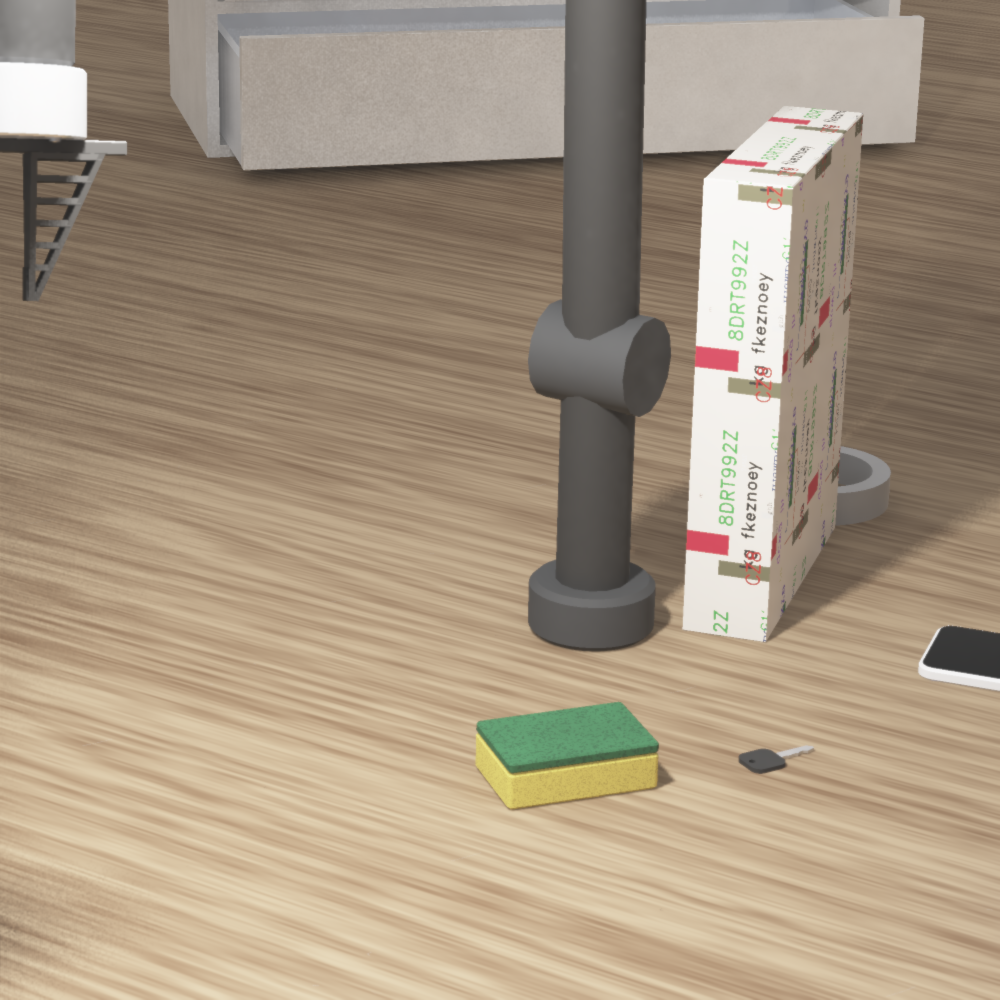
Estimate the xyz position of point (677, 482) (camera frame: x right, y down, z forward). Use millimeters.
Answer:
(128, -13, 1964)

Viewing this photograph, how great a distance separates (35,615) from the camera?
1719 millimetres

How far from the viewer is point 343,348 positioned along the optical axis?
224.1cm

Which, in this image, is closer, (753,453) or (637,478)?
(753,453)

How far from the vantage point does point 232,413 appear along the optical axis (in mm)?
2085

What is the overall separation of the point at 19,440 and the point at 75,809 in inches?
23.50

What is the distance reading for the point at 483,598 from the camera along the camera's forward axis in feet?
5.769

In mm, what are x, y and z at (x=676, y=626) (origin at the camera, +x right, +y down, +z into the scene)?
(112, 80, 1722)

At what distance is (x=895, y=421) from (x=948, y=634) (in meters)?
0.425

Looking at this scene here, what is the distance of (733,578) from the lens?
1.693 m

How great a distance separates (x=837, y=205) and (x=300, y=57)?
3.542 feet

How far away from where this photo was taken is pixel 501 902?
1.391 metres

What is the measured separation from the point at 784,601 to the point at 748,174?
0.289 m

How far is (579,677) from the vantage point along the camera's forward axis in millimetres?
1648

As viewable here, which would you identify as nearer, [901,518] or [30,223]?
[30,223]

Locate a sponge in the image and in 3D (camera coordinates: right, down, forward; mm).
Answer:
(566, 755), at (36, 140, 1485)

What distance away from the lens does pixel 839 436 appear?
72.98 inches

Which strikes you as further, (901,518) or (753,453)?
(901,518)
